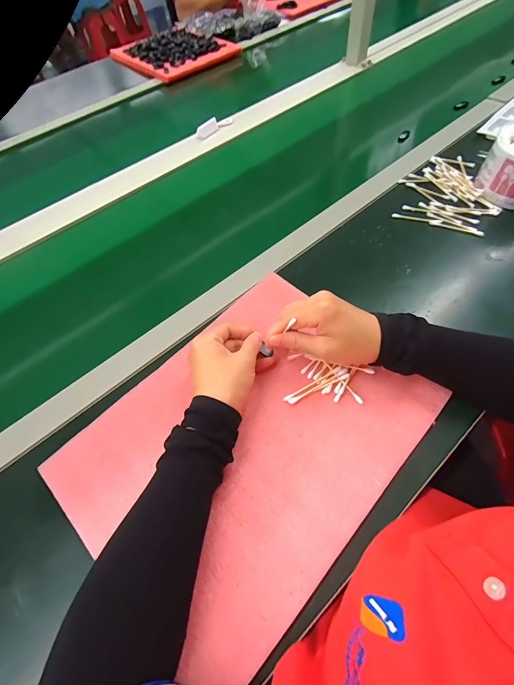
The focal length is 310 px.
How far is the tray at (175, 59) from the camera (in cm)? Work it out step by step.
Edges: (109, 54), (241, 49)
True size ~ 39.1 cm
Apparent size = sqrt((241 - 109)**2 + (54 - 49)**2) = 132 px
Depth = focal length * true size / apparent size = 310 * 39.1 / 132 = 91.8 cm
